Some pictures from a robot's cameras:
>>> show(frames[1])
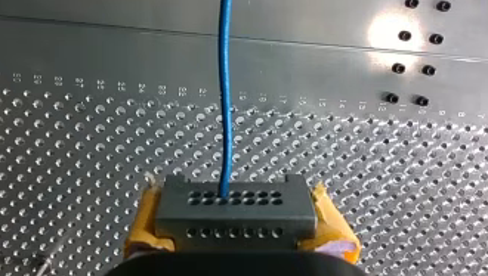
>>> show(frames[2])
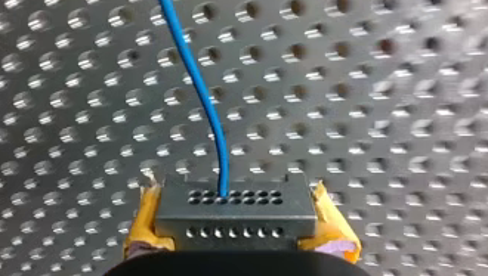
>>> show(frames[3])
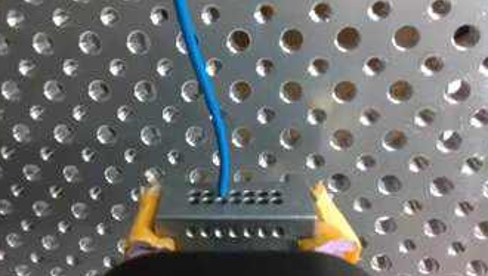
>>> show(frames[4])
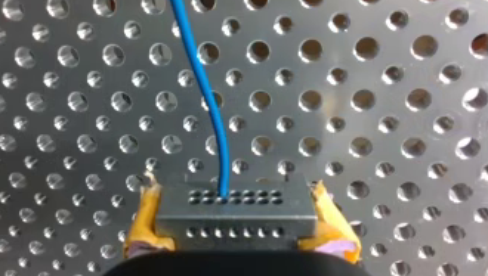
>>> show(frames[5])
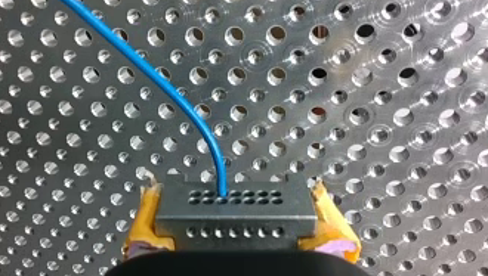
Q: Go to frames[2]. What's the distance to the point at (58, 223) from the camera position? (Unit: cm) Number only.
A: 26.3
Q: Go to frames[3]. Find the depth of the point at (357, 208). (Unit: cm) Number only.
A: 19.5
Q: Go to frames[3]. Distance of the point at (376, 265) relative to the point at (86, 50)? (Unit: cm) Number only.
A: 15.8
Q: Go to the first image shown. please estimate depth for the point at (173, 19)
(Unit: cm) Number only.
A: 41.6
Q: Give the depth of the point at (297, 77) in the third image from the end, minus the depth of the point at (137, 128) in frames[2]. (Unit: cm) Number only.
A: -5.8
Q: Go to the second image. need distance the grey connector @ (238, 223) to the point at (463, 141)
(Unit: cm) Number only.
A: 15.6
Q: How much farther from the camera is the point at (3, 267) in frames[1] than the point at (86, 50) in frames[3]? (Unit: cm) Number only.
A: 30.7
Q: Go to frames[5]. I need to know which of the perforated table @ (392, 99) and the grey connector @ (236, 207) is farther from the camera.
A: perforated table
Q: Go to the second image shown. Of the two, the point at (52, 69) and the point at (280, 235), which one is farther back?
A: point at (52, 69)
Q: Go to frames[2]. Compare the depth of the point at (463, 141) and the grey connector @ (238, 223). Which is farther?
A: point at (463, 141)
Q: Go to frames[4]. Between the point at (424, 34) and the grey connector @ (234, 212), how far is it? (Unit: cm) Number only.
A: 10.2
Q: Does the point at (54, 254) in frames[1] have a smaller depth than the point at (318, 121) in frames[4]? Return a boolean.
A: False
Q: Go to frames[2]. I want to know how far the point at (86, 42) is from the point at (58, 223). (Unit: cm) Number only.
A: 11.5
